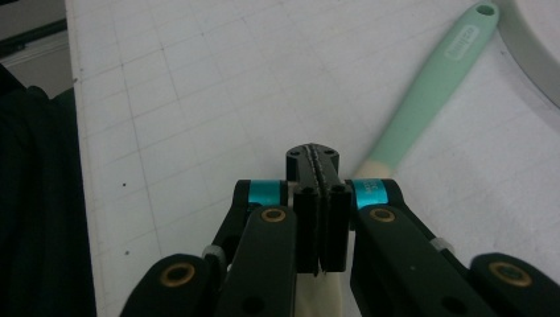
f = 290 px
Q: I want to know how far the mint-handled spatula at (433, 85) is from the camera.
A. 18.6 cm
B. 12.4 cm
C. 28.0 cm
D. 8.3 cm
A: B
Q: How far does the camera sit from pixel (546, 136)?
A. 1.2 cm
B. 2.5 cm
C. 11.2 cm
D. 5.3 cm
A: C
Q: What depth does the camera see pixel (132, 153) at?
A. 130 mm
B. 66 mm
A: A
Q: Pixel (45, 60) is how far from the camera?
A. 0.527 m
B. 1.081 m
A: B
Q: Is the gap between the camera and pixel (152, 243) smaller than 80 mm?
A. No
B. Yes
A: A
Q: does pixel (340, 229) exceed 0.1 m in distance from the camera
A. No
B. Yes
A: A
